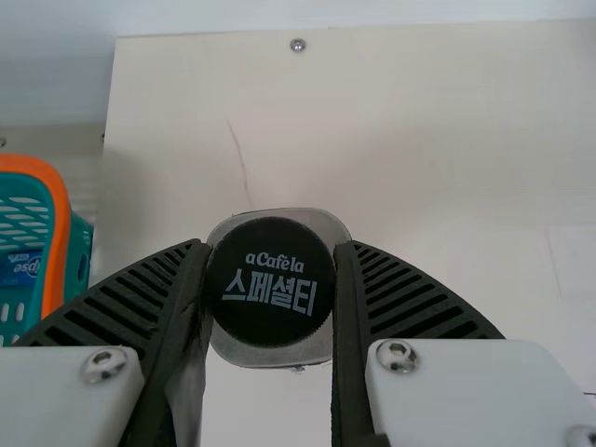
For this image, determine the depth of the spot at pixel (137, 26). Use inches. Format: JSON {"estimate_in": 12.7}
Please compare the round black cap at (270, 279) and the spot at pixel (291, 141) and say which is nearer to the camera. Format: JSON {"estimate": "round black cap at (270, 279)"}
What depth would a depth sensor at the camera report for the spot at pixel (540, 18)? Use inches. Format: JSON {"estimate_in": 13.0}
